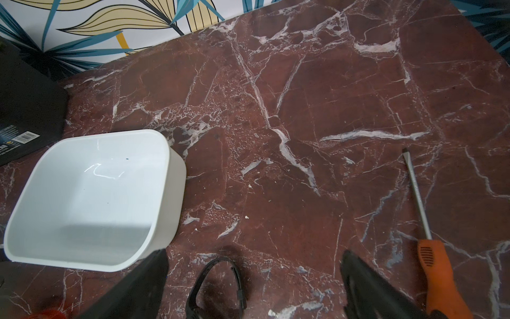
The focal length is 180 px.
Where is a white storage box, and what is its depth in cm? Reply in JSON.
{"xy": [96, 213], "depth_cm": 29.9}
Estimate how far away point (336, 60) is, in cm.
30.1
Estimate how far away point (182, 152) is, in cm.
30.6
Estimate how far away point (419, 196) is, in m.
0.202
